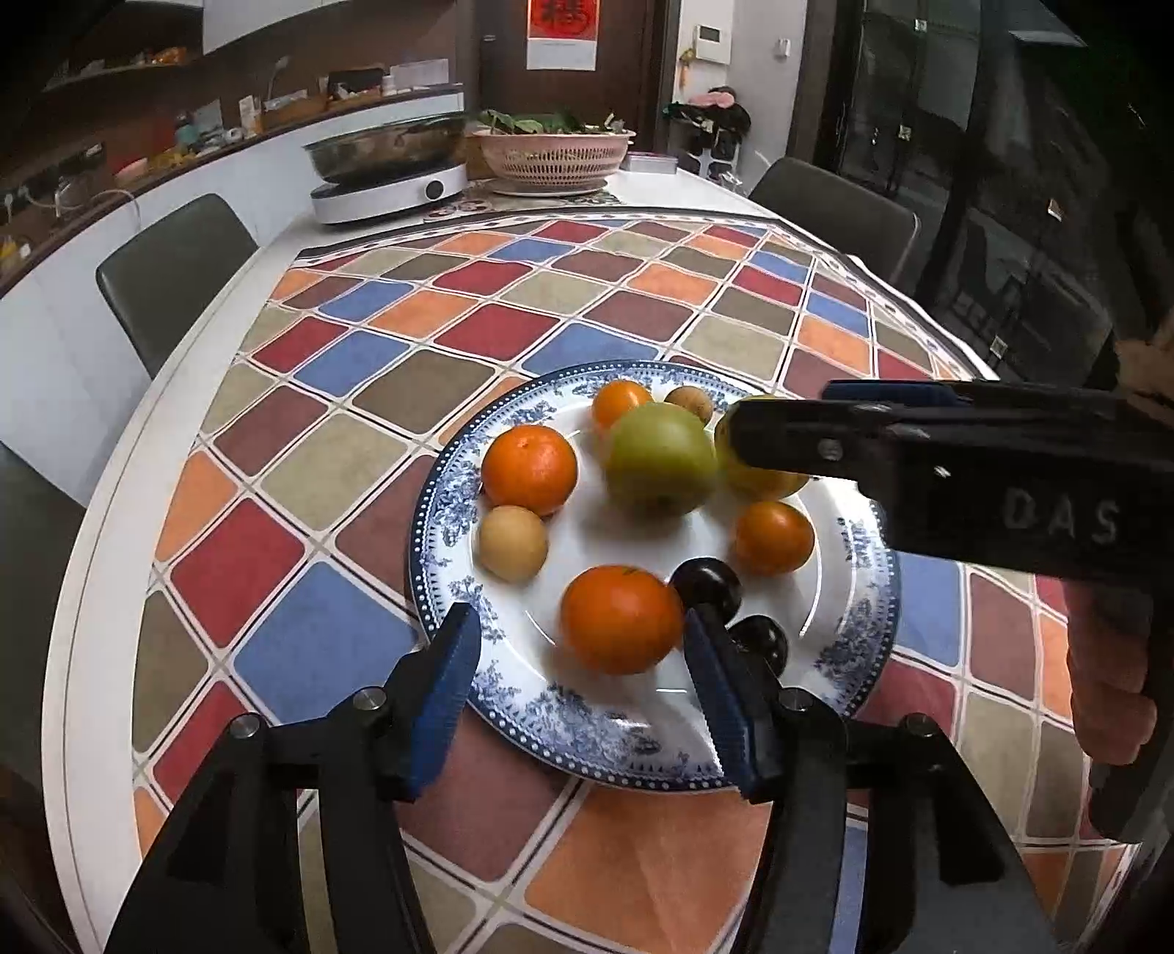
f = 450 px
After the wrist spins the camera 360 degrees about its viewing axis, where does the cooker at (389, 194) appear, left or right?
left

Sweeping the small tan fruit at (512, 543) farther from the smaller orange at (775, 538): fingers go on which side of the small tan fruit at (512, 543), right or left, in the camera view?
right

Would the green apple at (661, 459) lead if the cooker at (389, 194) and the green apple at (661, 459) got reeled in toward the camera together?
yes

